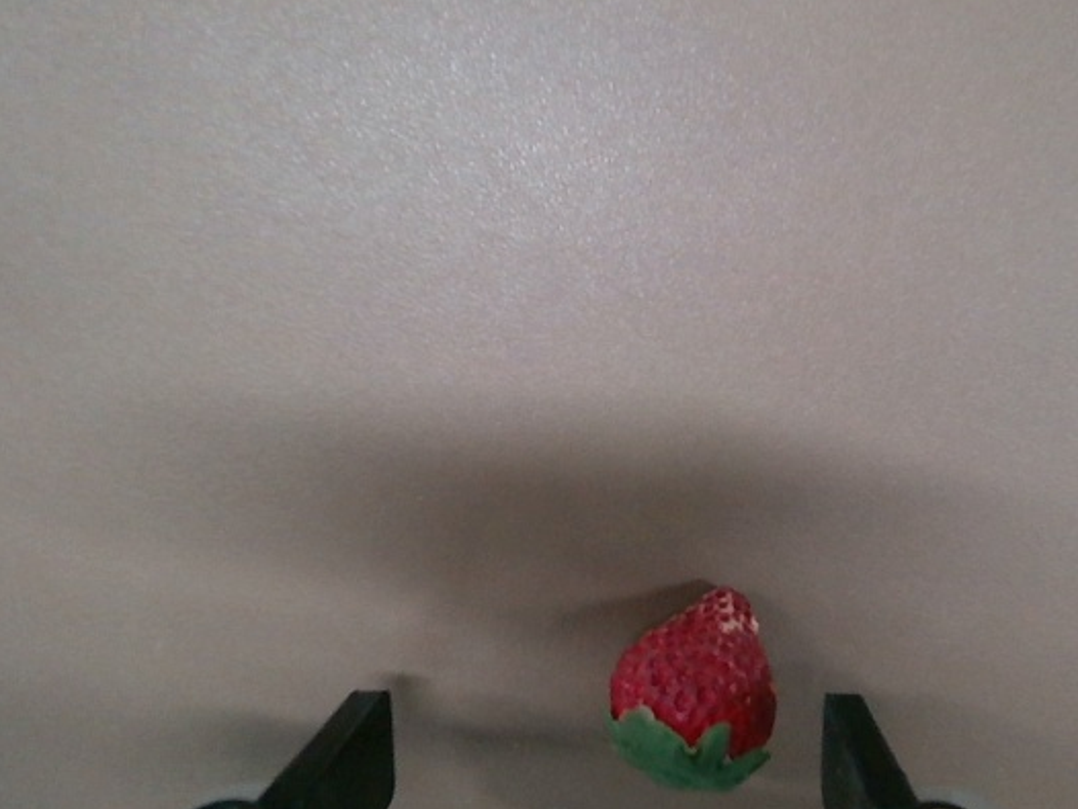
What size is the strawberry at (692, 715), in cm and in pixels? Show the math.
Actual span ≈ 3.3 cm
Edge pixels: (689, 788), (698, 602)
Span in pixels = √((698 - 689)² + (788 - 602)²) = 186 px
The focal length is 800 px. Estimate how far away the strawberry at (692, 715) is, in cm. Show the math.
Depth = focal length · actual span / span in pixels = 800 · 3.3 / 186 = 14.2 cm
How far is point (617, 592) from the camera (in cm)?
15.8
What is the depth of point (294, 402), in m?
0.147
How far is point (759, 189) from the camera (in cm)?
15.1
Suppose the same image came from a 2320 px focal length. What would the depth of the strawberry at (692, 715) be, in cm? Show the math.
Depth = focal length · actual span / span in pixels = 2320 · 3.3 / 186 = 41.2 cm
